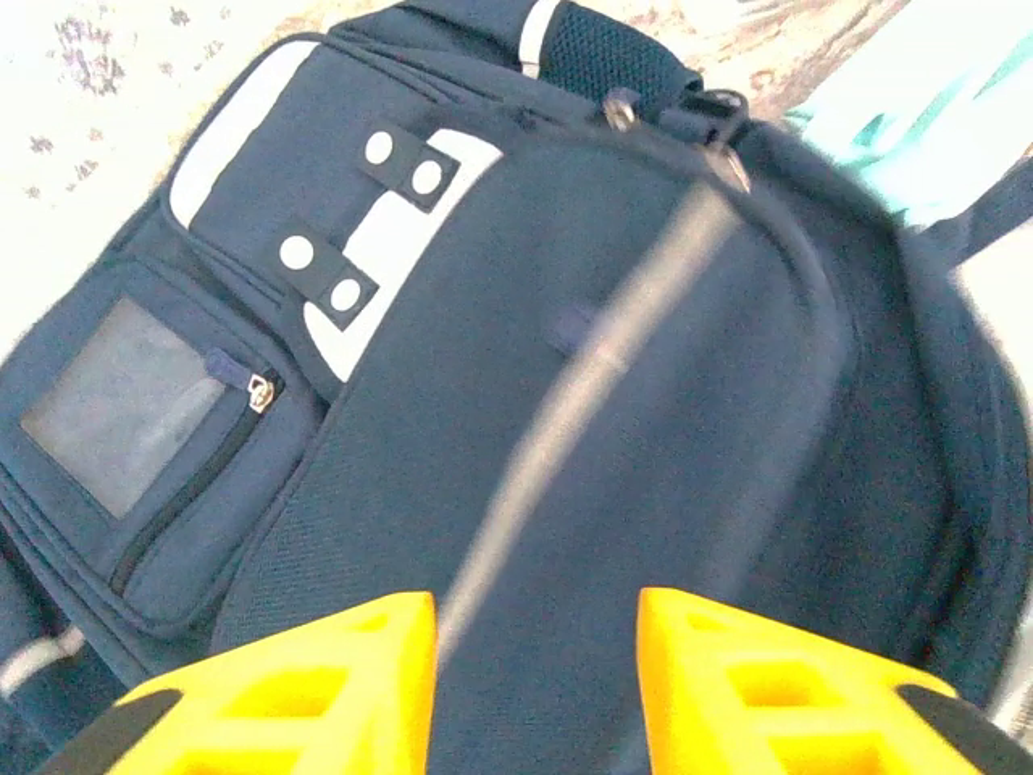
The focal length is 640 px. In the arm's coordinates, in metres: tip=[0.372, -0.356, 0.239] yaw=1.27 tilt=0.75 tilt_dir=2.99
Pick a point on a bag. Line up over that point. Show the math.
Bag: at (317, 299)
Going straight down, the gripper lands at: (585, 599)
Offset right in the picture ≈ -0.118 m
Offset up in the picture ≈ 0.127 m
Picture right, in the arm's axes = (cos(yaw), sin(yaw)) = (cos(1.27), sin(1.27)) = (0.296, 0.955)
Picture up, in the arm's axes = (-sin(yaw), cos(yaw)) = (-0.955, 0.296)
Move = offset right × picture right + offset up × picture up = -0.118 × (0.296, 0.955) + 0.127 × (-0.955, 0.296) = (-0.156, -0.075) m
New position = tip + move = (0.372, -0.356) + (-0.156, -0.075) = (0.216, -0.431) m
Length of the move = √((-0.156)² + (-0.075)²) = 0.173 m
Lined up before the move (within 0.02 m)? 0.173 ≥ 0.02, so no
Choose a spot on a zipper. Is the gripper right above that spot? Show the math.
Zipper: at (231, 372)
Going straight down, the gripper lands at: (585, 599)
Offset right in the picture ≈ -0.160 m
Offset up in the picture ≈ 0.096 m
Picture right, in the arm's axes = (cos(yaw), sin(yaw)) = (cos(1.27), sin(1.27)) = (0.296, 0.955)
Picture up, in the arm's axes = (-sin(yaw), cos(yaw)) = (-0.955, 0.296)
Move = offset right × picture right + offset up × picture up = -0.160 × (0.296, 0.955) + 0.096 × (-0.955, 0.296) = (-0.139, -0.124) m
New position = tip + move = (0.372, -0.356) + (-0.139, -0.124) = (0.233, -0.480) m
Length of the move = √((-0.139)² + (-0.124)²) = 0.186 m
Lined up (within 0.02 m)? 0.186 ≥ 0.02, so no
